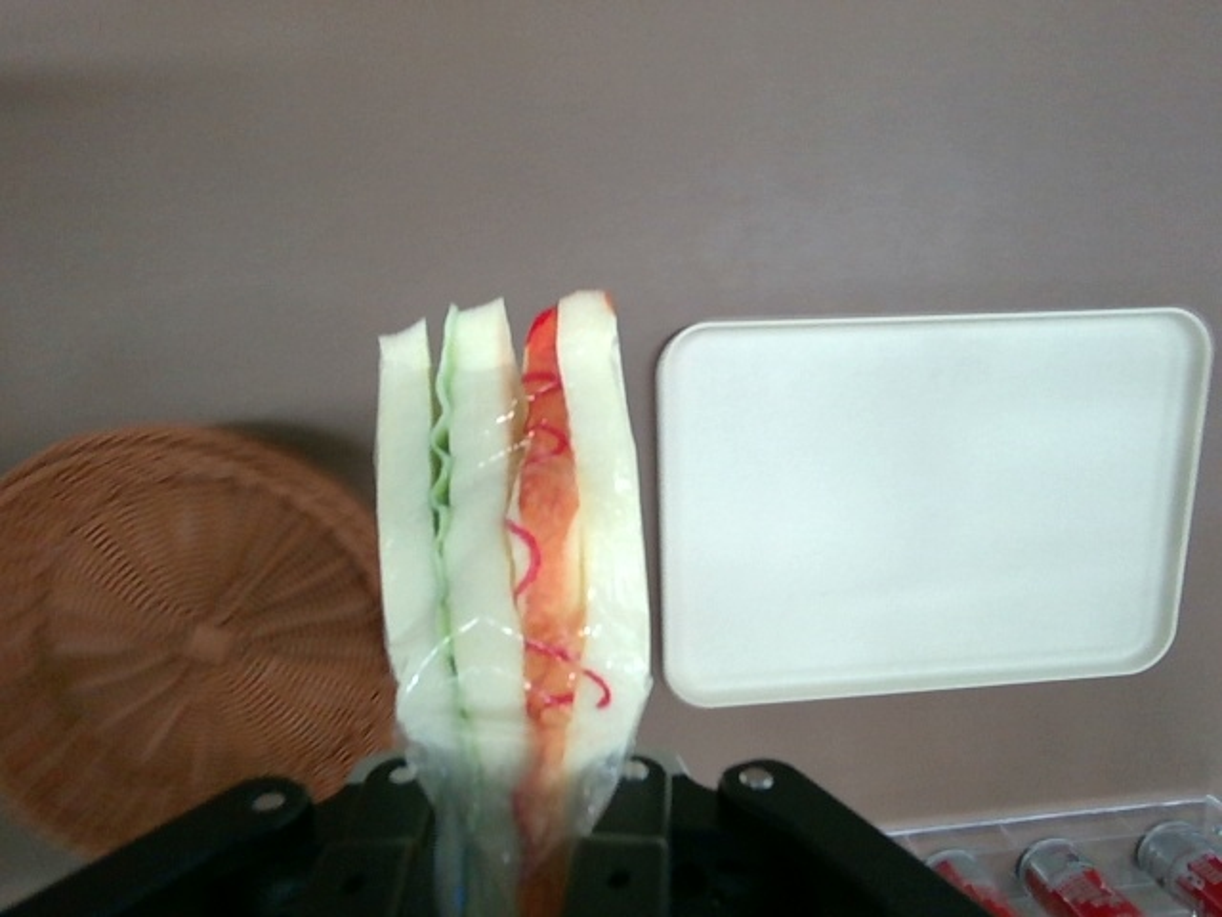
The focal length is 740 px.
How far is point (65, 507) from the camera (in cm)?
44.6
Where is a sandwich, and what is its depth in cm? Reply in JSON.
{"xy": [514, 575], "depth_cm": 12.6}
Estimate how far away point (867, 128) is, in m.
0.464
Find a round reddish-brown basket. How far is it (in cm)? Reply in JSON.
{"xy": [174, 633], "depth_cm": 48.0}
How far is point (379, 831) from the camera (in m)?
0.096
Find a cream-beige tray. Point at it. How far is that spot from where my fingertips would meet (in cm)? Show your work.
Where the fingertips would meet: pixel (561, 705), depth ~ 16.3 cm
Cream-beige tray: pixel (934, 501), depth ~ 51.4 cm
Forward = object depth - fingertip depth = 51.4 - 16.3 = 35.1 cm
Right of the fingertips ~ 23.4 cm
Down from the fingertips ~ -3.0 cm
Straight-line distance = sqrt(forward**2 + right**2 + down**2) = sqrt(35.1**2 + 23.4**2 + (-3.0)**2) = 42.3 cm
